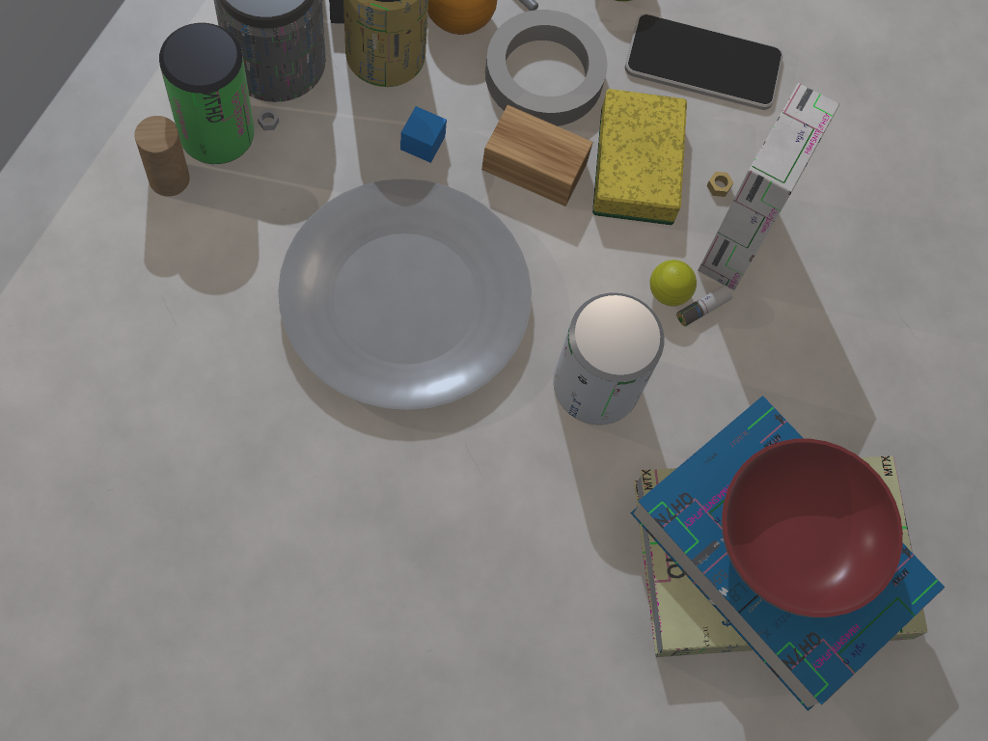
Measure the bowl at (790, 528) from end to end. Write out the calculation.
Real size ≈ 13.2 cm
Edge pixels: (722, 528), (901, 528)
Apparent size = 901 - 722 = 179 px
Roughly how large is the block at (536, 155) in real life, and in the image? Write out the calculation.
Real size ≈ 8.5 cm
Edge pixels: (491, 135), (581, 175)
Apparent size = sqrt((581 - 491)^2 + (175 - 135)^2) = 98 px
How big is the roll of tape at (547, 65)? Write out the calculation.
Real size ≈ 10.8 cm
Edge pixels: (488, 48), (603, 81)
Apparent size = sqrt((603 - 488)^2 + (81 - 48)^2) = 120 px
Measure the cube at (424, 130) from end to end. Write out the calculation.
Real size ≈ 3.9 cm
Edge pixels: (414, 154), (432, 113)
Apparent size = sqrt((432 - 414)^2 + (154 - 113)^2) = 45 px
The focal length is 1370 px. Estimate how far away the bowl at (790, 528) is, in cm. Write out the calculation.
Depth = focal length * real size / apparent size = 1370 * 13.2 / 179 = 101.0 cm
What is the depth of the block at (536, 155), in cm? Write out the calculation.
Depth = focal length * real size / apparent size = 1370 * 8.5 / 98 = 118.8 cm
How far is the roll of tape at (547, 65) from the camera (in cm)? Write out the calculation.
Depth = focal length * real size / apparent size = 1370 * 10.8 / 120 = 123.3 cm
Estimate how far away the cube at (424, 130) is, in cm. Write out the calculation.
Depth = focal length * real size / apparent size = 1370 * 3.9 / 45 = 118.7 cm
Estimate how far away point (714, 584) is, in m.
1.029
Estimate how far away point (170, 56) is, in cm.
109.2
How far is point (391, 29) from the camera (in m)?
1.151
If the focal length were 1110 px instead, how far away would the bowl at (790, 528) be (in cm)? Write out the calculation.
Depth = focal length * real size / apparent size = 1110 * 13.2 / 179 = 81.9 cm
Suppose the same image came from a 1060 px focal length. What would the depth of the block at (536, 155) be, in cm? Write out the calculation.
Depth = focal length * real size / apparent size = 1060 * 8.5 / 98 = 91.9 cm
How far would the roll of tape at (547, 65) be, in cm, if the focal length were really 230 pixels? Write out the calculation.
Depth = focal length * real size / apparent size = 230 * 10.8 / 120 = 20.7 cm
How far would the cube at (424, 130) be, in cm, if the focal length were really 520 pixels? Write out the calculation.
Depth = focal length * real size / apparent size = 520 * 3.9 / 45 = 45.1 cm
